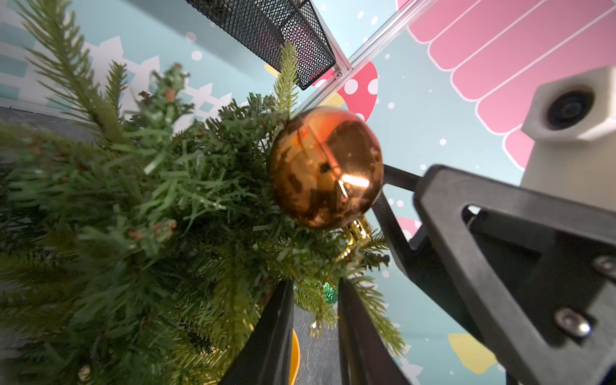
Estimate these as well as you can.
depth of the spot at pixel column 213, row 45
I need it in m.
0.43 m

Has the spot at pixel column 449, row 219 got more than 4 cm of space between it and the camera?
Yes

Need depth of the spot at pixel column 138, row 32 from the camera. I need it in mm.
351 mm

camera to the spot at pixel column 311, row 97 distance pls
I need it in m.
0.72 m

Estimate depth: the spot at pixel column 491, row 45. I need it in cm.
54 cm

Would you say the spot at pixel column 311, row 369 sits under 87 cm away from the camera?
Yes

